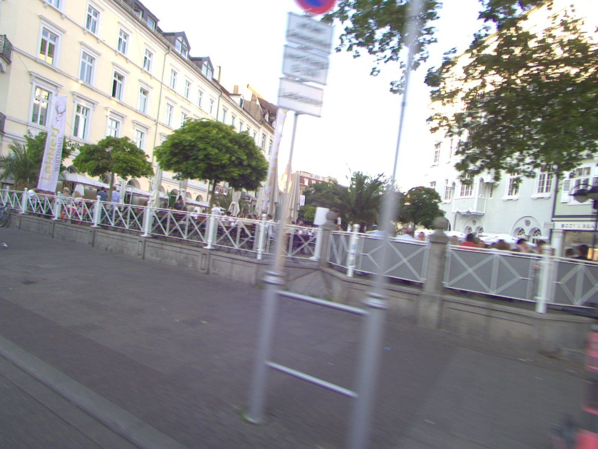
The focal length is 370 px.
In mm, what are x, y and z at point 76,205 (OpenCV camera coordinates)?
(-7758, -636, 12811)

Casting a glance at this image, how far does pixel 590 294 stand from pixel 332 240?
4.71 meters

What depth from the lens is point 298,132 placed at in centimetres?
284

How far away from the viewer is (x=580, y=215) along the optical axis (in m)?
22.4

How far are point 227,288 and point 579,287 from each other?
20.1 feet

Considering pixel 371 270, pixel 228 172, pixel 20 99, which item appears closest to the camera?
pixel 371 270

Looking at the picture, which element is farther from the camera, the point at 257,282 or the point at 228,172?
the point at 228,172

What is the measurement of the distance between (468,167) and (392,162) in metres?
8.25

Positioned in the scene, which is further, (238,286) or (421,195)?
(421,195)

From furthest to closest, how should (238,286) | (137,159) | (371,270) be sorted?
(137,159), (238,286), (371,270)

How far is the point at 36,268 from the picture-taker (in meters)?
7.34

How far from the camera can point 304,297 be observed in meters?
7.60

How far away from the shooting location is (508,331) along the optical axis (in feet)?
18.7

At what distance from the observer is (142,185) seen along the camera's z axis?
31995 millimetres

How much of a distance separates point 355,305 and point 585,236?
23604mm

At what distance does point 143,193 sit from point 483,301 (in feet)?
80.8

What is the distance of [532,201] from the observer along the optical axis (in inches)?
1019

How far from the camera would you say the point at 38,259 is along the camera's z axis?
8.29 meters

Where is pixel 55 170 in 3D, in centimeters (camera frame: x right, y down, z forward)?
(-907, -193, 1372)

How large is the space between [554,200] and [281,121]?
27.3m

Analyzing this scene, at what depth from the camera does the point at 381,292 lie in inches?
266

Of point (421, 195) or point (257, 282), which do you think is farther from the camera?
point (421, 195)

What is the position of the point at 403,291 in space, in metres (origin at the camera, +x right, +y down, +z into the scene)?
(1.84, 1.13, 6.50)
